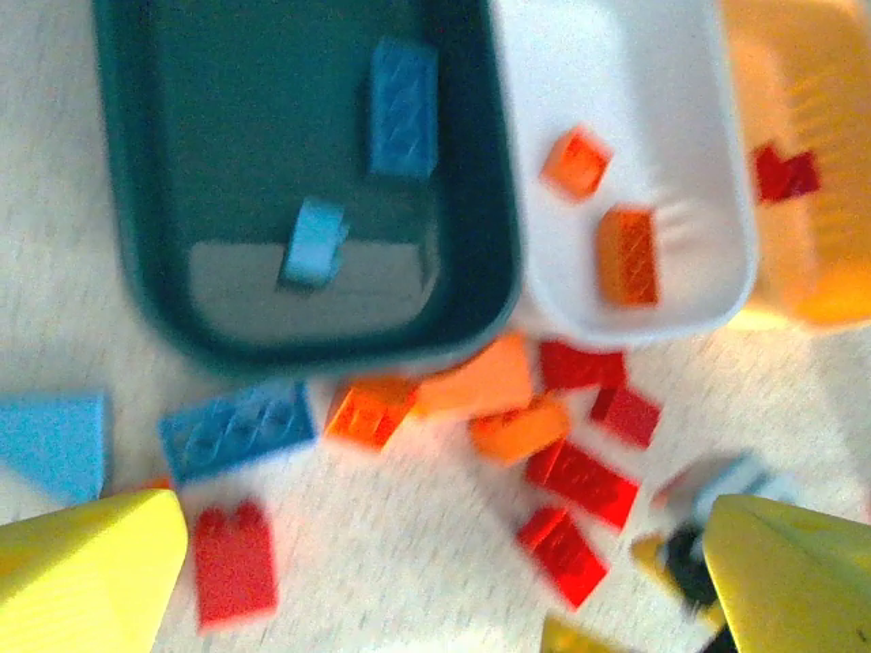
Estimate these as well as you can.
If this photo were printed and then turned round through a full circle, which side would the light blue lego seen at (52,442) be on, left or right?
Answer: left
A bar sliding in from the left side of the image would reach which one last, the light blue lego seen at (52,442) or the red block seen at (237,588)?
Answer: the red block
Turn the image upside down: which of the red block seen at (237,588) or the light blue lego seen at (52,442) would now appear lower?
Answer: the light blue lego
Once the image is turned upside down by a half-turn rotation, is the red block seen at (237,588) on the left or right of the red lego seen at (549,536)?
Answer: right
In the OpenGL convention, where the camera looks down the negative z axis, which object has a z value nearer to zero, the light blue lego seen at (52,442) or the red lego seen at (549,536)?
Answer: the light blue lego
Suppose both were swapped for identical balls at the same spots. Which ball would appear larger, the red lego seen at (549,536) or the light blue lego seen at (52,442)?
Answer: the light blue lego
